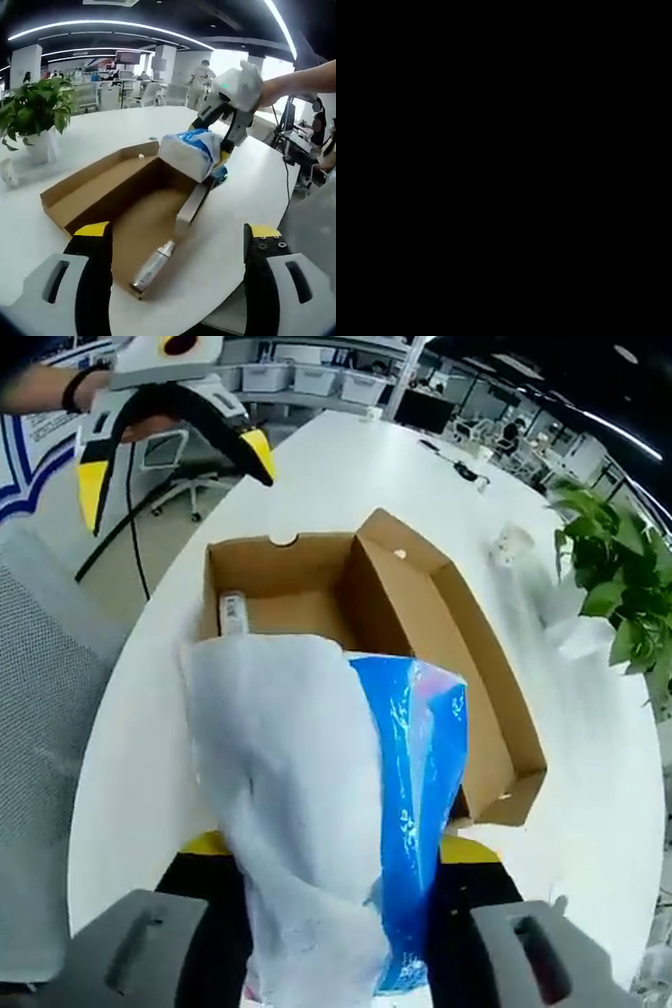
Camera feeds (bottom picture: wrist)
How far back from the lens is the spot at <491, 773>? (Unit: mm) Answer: roughly 231 mm
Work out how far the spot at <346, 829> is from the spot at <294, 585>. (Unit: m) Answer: roughly 0.303 m
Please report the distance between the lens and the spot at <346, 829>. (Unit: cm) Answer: roughly 6.2 cm
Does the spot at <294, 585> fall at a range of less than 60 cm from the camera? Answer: yes
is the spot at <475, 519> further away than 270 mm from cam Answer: yes
